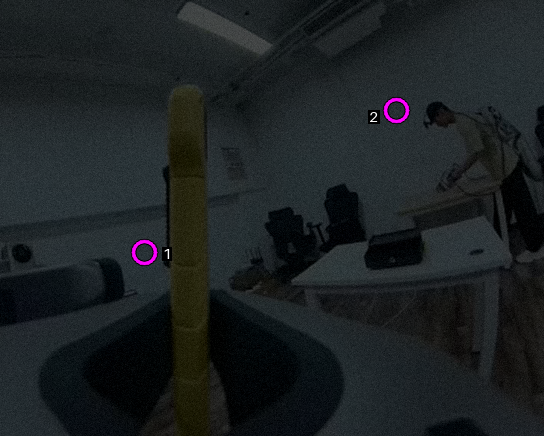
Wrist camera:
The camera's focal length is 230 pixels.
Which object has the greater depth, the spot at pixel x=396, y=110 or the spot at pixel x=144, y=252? The more distant is the spot at pixel x=396, y=110.
